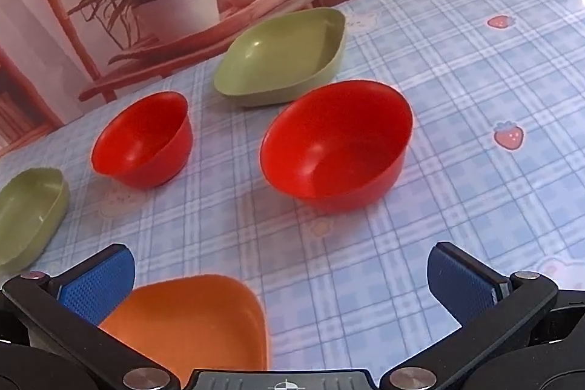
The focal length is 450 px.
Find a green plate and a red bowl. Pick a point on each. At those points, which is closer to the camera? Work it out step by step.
Green plate: pixel (289, 54), depth ≈ 52.9 cm
Red bowl: pixel (333, 150), depth ≈ 38.4 cm
Depths: 38.4 < 52.9
Answer: red bowl
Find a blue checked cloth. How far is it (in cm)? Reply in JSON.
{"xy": [568, 92], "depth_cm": 32.8}
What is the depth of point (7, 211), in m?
0.509
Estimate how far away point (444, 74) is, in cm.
40.5
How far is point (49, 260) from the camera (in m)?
0.438
